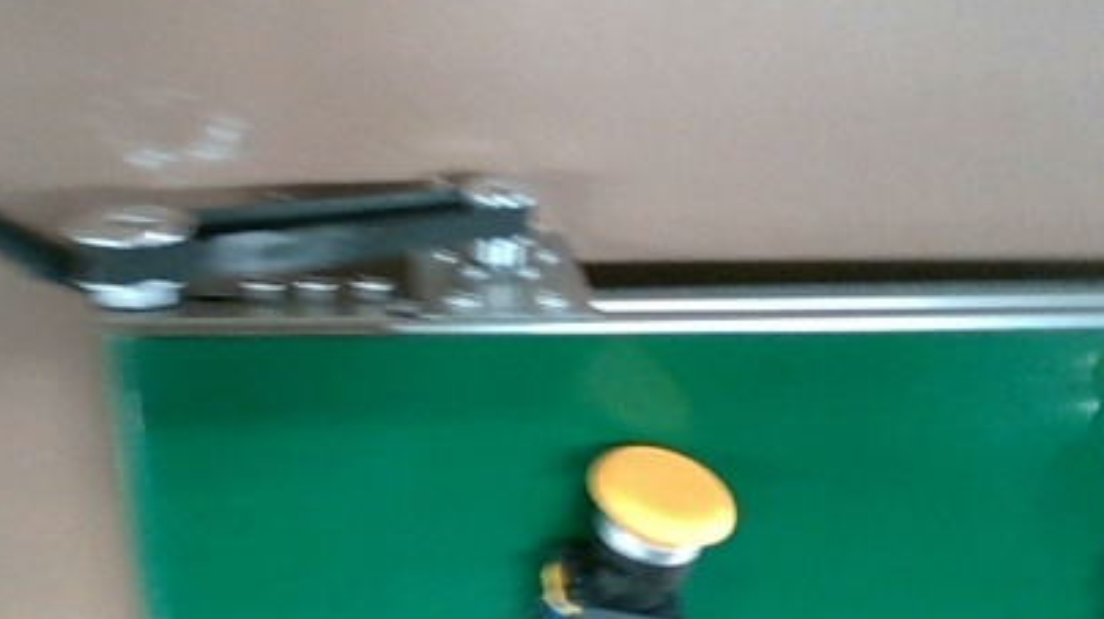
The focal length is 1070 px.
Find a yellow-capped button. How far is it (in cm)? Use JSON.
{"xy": [653, 491], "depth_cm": 29.6}
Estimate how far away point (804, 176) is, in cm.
34.8
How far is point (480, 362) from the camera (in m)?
0.29
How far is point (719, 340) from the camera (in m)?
0.29
